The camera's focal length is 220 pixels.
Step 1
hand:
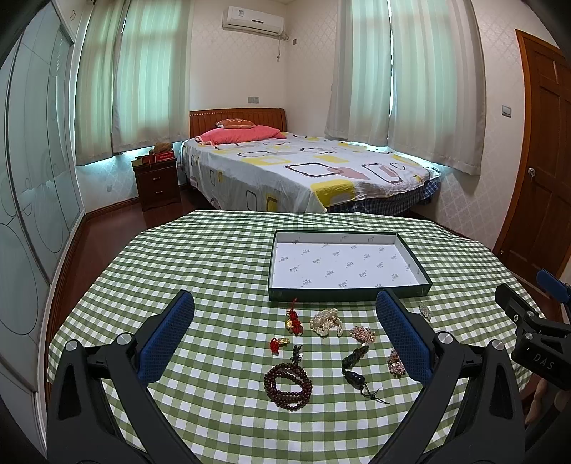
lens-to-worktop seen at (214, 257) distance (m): 0.495
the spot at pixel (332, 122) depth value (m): 2.178
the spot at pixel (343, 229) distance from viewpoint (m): 0.601
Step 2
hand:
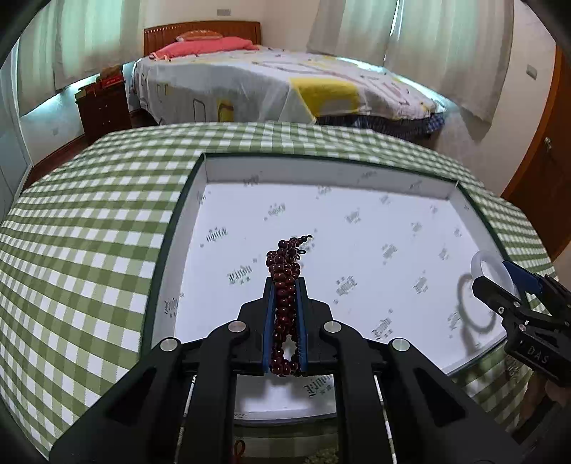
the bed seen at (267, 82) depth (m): 0.378
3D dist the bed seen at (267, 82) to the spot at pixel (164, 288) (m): 0.430
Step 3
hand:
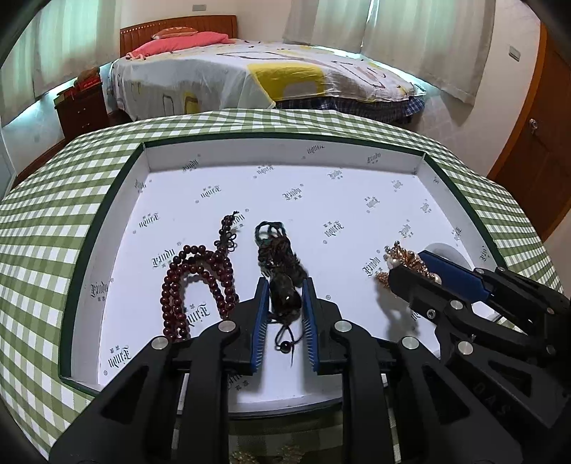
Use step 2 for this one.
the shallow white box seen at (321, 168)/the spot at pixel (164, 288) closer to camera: spot at pixel (164, 288)
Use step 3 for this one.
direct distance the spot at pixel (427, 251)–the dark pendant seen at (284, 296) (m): 0.098
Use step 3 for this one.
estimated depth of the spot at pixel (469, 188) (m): 0.271
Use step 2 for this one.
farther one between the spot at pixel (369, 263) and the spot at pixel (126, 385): spot at pixel (369, 263)
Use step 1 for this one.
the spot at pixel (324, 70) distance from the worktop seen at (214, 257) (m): 2.560
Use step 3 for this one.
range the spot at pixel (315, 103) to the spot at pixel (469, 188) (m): 0.395
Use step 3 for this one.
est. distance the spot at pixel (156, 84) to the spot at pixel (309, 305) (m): 0.857
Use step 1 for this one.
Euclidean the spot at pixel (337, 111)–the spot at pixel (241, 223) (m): 1.984
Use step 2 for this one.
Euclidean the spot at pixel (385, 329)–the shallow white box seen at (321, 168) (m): 0.163
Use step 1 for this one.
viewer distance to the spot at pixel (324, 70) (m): 2.054
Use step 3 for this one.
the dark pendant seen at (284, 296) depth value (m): 0.118
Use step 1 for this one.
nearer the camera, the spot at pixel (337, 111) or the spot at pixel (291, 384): spot at pixel (291, 384)
